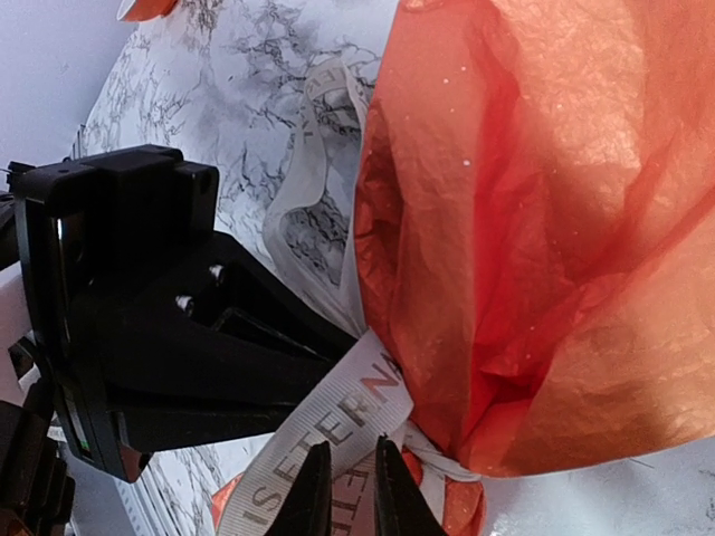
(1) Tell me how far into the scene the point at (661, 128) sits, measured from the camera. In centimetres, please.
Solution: Close to 7.4 cm.
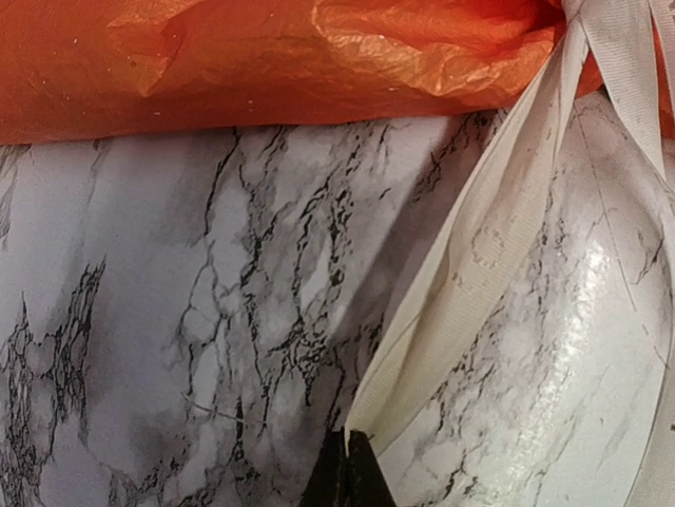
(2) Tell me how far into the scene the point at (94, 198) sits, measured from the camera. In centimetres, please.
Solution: Close to 12.0 cm.
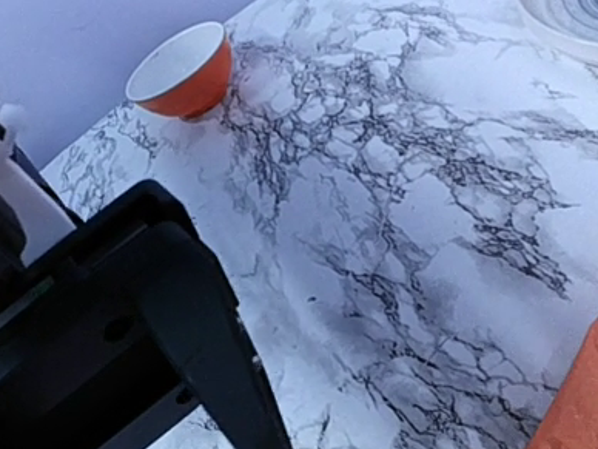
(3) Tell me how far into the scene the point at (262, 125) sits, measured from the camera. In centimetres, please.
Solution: Close to 45.3 cm.
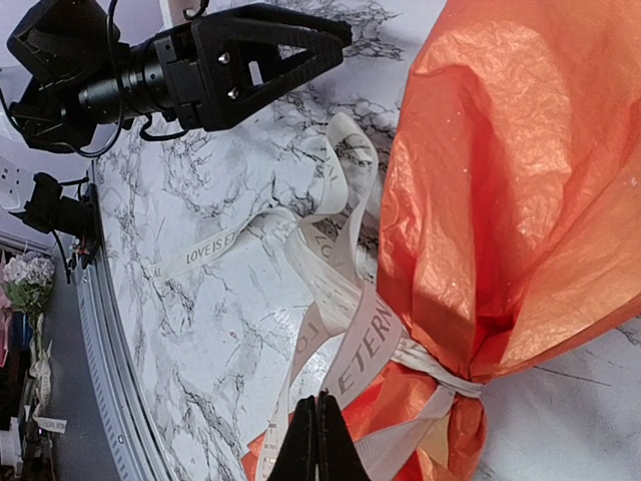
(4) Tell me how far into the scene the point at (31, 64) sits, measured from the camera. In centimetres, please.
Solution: Close to 16.2 cm.
